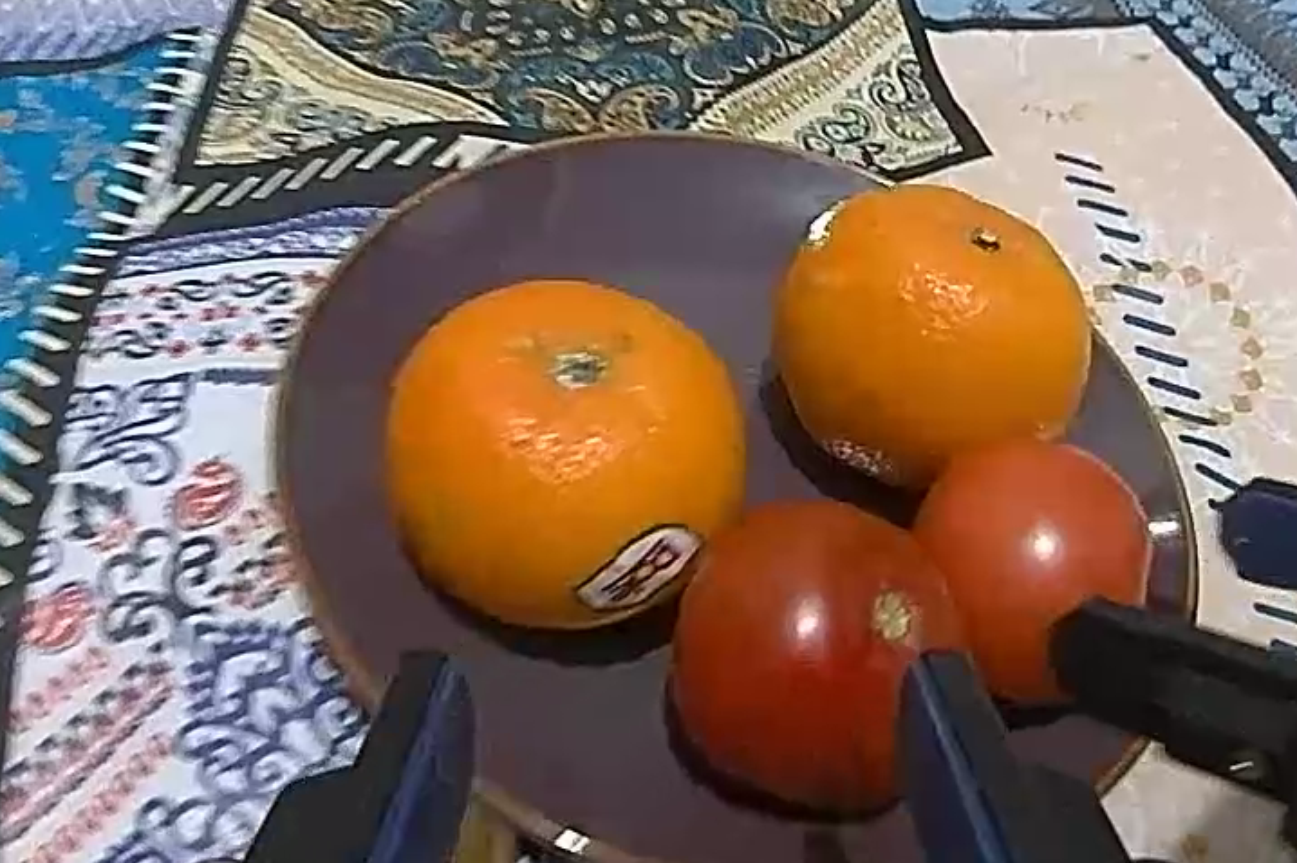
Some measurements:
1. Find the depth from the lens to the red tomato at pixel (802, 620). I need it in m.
around 0.162 meters
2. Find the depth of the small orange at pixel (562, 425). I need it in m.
around 0.176 meters
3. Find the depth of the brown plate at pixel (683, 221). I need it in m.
around 0.272 meters
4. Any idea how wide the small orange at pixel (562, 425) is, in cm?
around 6.0 centimeters
